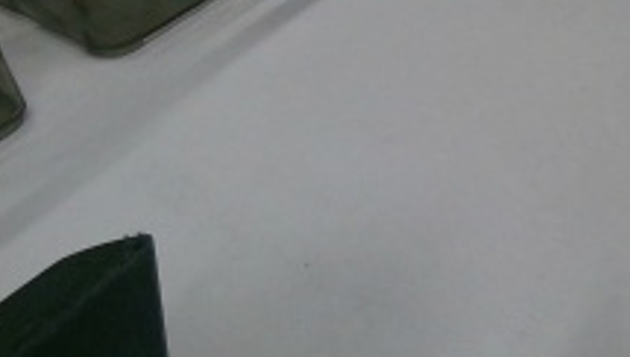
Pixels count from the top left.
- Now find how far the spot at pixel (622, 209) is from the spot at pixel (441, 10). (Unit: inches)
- 4.3in
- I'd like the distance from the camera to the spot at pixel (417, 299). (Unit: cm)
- Somewhere near 15.3cm.
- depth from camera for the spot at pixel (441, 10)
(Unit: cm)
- 24.3cm or so.
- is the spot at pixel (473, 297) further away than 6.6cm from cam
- Yes
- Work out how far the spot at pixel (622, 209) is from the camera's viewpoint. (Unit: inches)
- I'd estimate 6.7in.
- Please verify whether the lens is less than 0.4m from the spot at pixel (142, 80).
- Yes
